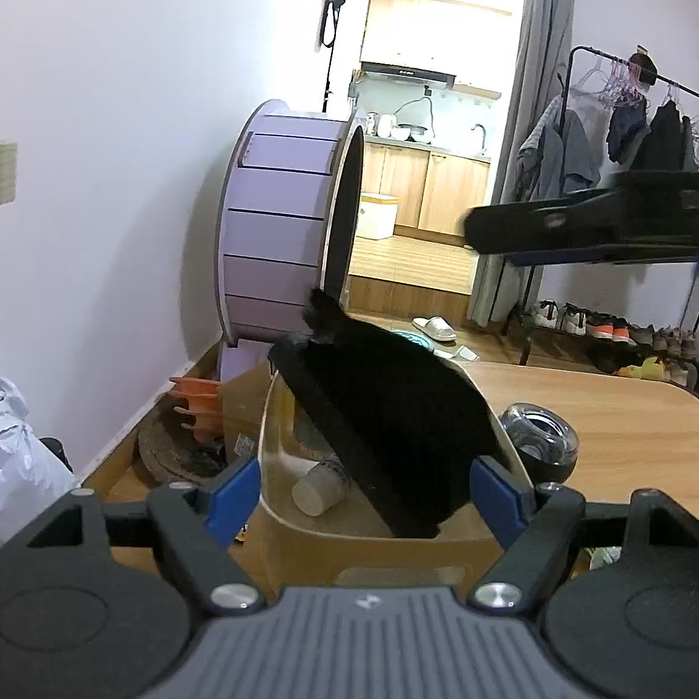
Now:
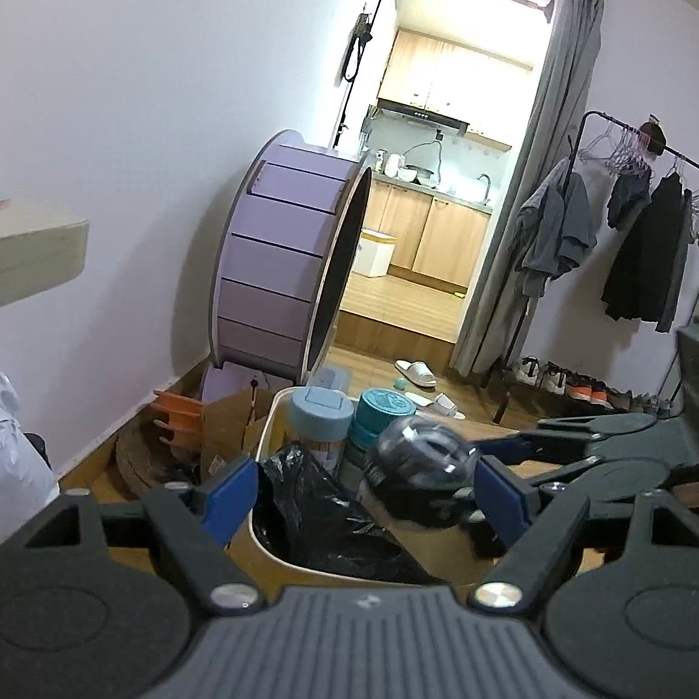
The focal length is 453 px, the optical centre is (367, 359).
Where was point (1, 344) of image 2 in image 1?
[2, 349]
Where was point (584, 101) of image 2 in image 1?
[569, 39]
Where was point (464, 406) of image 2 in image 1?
[487, 356]
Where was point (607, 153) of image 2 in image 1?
[600, 87]
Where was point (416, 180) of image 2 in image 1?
[410, 138]
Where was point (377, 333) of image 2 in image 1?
[390, 293]
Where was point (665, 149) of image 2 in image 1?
[657, 78]
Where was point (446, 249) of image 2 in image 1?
[450, 202]
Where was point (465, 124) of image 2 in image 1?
[452, 77]
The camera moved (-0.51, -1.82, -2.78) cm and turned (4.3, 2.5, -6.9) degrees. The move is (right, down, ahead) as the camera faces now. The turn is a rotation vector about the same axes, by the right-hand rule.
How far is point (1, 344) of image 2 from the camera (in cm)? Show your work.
Same point in image 1: (2, 349)
Lens distortion: too large to triangulate
Estimated depth ~ 52.8 cm
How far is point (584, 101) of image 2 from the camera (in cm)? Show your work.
Same point in image 1: (569, 39)
Lens distortion: too large to triangulate
Estimated depth ~ 172.1 cm
